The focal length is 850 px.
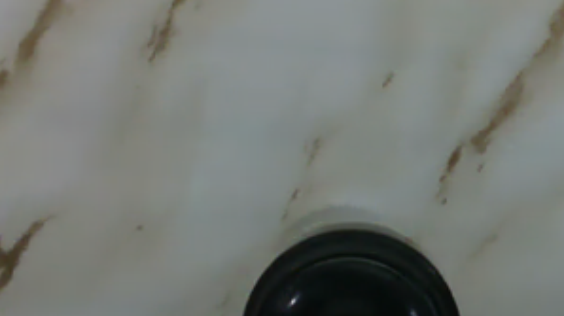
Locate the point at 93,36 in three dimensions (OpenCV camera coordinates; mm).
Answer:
(-83, -54, 388)

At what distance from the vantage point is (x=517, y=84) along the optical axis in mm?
381

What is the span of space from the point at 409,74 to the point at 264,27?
0.069 metres

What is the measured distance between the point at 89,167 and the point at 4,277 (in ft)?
0.198

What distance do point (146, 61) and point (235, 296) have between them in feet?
0.369

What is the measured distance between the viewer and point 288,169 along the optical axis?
0.388 m

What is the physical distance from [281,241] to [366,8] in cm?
11.2

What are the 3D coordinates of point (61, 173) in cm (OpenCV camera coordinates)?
(-9.7, 0.6, 39.3)

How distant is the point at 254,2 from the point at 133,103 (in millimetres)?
70

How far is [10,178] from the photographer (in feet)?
1.292

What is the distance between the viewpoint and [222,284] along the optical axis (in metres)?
0.393

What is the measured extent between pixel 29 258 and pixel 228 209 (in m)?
0.089

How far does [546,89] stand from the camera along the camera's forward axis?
14.99 inches

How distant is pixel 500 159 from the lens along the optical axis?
1.260 feet

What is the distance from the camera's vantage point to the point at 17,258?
396 millimetres

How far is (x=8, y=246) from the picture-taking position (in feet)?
1.298

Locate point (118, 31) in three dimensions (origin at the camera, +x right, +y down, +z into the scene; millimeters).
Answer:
(-73, -57, 388)

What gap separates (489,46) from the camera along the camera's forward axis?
38.1cm
